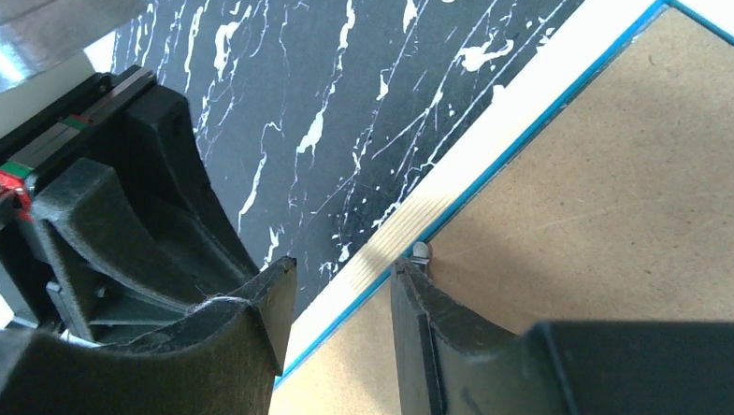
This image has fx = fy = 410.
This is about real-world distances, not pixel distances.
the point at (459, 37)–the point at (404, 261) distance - 9.2 centimeters
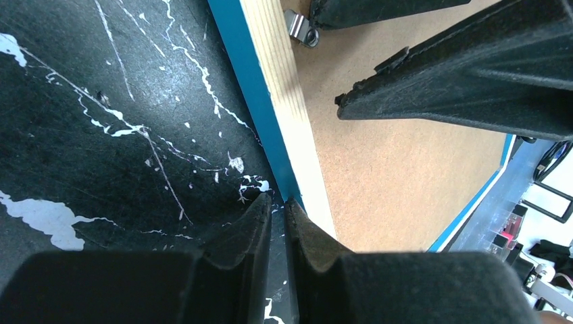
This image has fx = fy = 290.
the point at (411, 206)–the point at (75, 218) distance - 23.8 centimeters
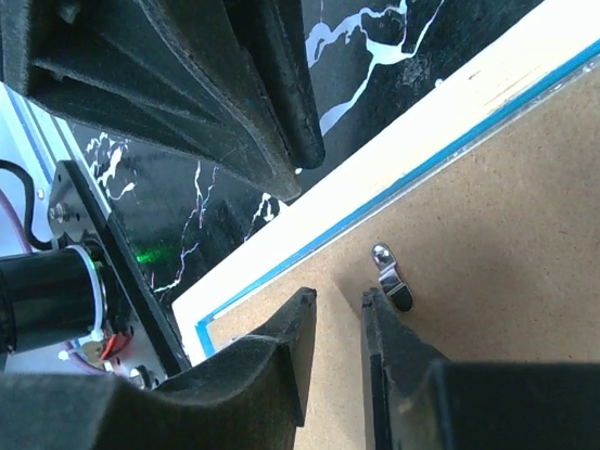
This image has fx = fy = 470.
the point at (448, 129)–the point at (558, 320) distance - 5.6 centimeters
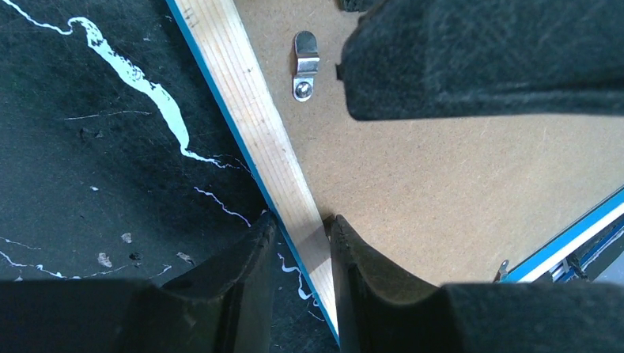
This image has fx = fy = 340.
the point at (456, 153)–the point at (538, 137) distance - 6.2 centimeters
